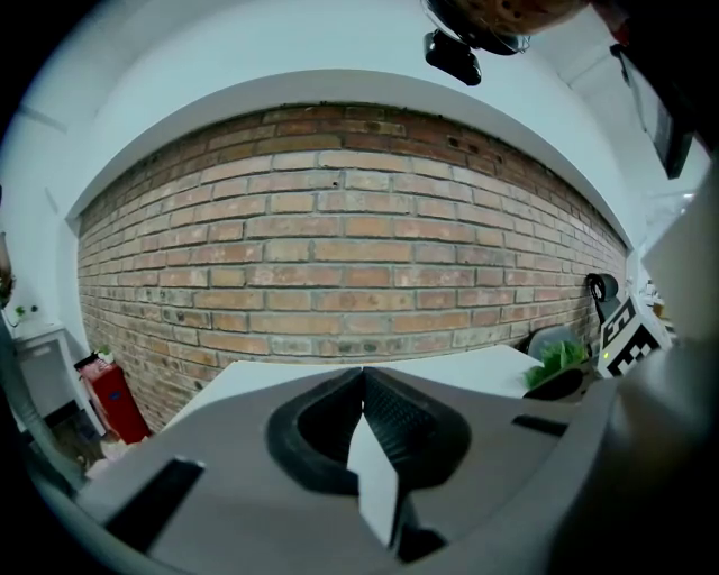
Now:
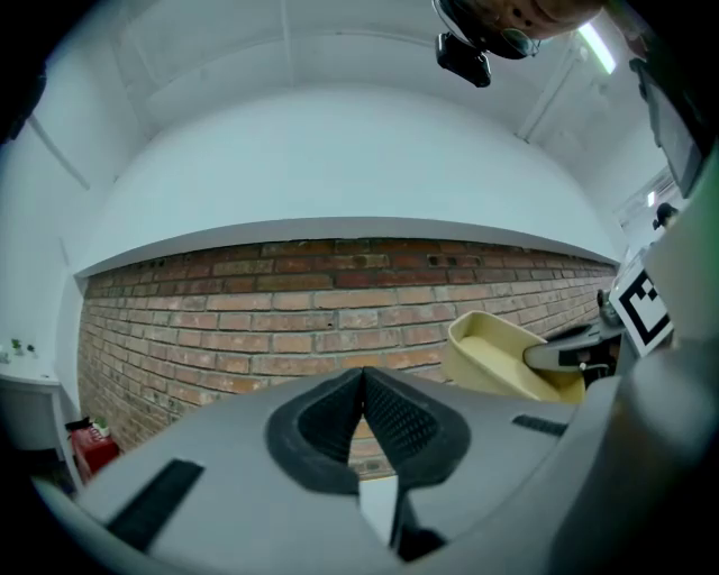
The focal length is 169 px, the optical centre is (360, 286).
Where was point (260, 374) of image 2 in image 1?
[254, 238]
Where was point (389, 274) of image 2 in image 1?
[404, 143]
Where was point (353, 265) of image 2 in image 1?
[365, 129]
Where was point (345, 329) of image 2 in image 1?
[352, 189]
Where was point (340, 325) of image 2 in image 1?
[347, 184]
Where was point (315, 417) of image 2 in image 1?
on the gripper
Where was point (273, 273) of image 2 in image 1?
[275, 136]
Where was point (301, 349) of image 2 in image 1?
[301, 209]
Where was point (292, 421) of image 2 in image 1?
on the gripper
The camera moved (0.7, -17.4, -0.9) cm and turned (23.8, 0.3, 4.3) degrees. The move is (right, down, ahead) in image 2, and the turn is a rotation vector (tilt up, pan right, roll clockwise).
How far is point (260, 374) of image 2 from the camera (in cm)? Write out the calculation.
Same point in image 1: (254, 238)
Lens distortion: too large to triangulate
Estimated depth ≈ 37.9 cm
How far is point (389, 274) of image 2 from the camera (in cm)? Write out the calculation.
Same point in image 1: (404, 143)
Lens distortion: too large to triangulate
Estimated depth ≈ 49.7 cm
